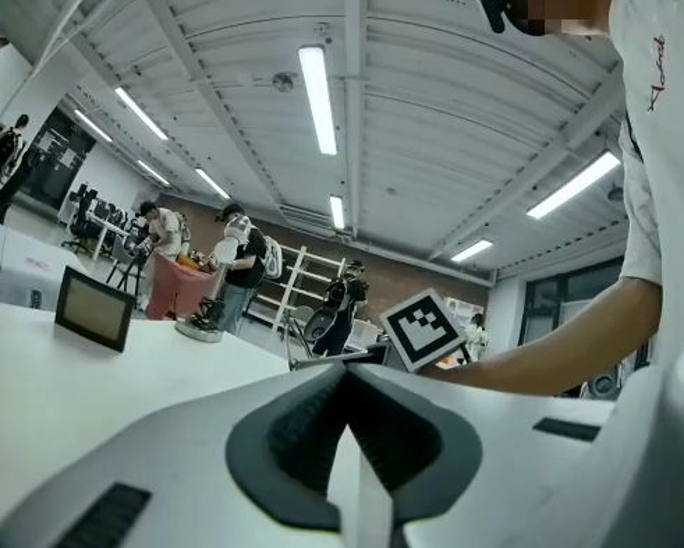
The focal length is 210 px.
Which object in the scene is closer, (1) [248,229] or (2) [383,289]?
(1) [248,229]

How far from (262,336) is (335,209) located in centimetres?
271.6

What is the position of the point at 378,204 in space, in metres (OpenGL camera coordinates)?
(0.648, 1.243, -3.578)

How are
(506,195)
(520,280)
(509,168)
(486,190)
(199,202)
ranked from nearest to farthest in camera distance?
(509,168), (506,195), (486,190), (520,280), (199,202)

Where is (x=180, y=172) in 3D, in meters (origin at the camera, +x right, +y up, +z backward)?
(-3.977, 2.415, -4.036)

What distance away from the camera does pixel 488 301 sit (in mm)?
4529

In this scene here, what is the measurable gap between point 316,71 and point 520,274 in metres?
4.983

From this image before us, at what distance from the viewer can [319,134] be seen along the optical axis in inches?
72.91

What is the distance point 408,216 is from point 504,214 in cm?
162.7

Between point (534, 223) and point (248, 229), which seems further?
point (534, 223)

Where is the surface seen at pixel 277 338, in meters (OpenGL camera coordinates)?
(-1.239, -1.256, -3.937)

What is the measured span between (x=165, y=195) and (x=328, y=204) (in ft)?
17.214

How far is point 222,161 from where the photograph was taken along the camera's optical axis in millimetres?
3531

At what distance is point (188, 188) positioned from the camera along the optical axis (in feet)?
15.425

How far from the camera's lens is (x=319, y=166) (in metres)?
3.031

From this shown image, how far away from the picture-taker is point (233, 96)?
1929 millimetres

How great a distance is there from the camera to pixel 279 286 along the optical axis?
4554 mm

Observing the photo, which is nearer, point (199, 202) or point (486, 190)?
point (486, 190)

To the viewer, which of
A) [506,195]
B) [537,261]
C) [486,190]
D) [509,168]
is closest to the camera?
[509,168]

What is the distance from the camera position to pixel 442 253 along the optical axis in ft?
13.489

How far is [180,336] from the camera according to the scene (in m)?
0.489

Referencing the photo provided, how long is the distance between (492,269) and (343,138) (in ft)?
15.158

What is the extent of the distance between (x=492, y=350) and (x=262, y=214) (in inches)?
250.85
